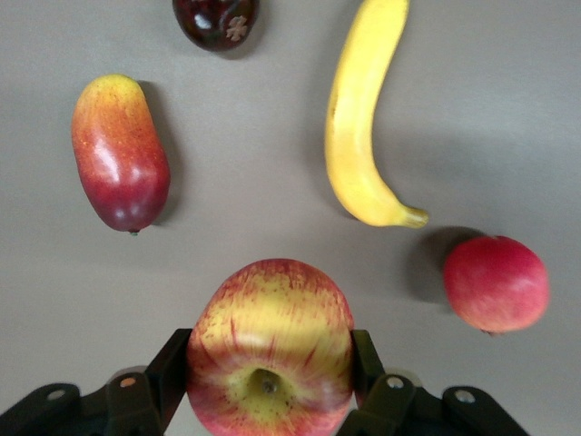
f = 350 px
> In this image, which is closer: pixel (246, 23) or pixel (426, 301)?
pixel (246, 23)
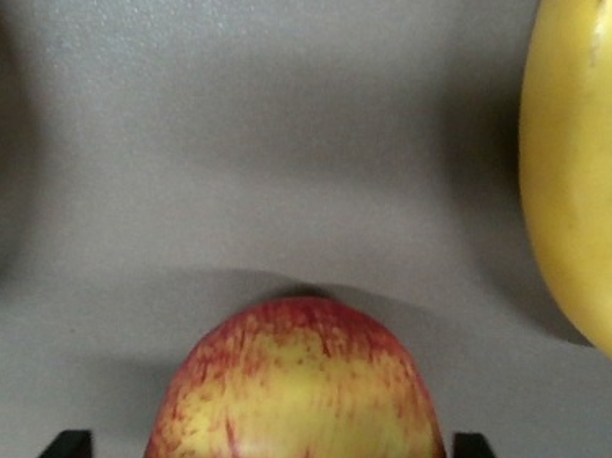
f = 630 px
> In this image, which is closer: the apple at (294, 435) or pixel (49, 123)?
the apple at (294, 435)
